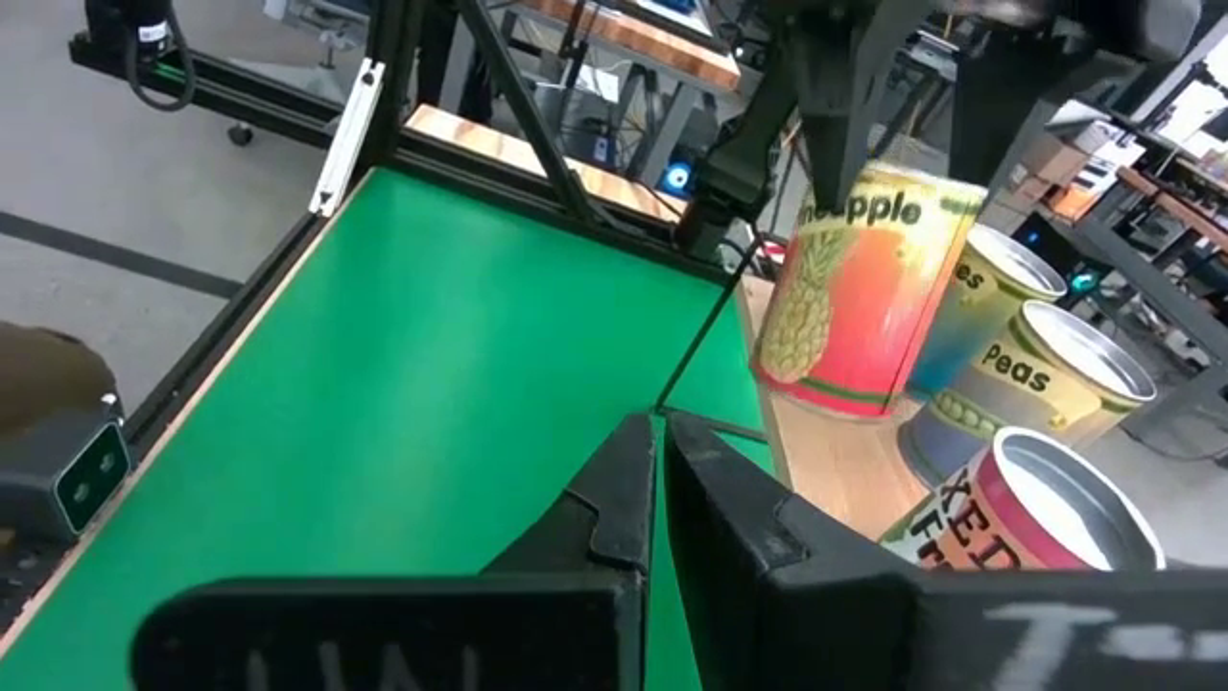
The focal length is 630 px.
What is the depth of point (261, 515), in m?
0.34
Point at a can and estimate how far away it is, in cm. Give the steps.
Location: (872, 256)
Endpoints: (807, 402), (905, 172)
Span in pixels = √((905 − 807)² + (402 − 172)²) = 250 px
Physical span ≈ 9.5 cm
Distance = focal length × physical span / span in pixels = 630 × 9.5 / 250 = 23.9 cm
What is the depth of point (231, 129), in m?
1.97
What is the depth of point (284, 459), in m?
0.37
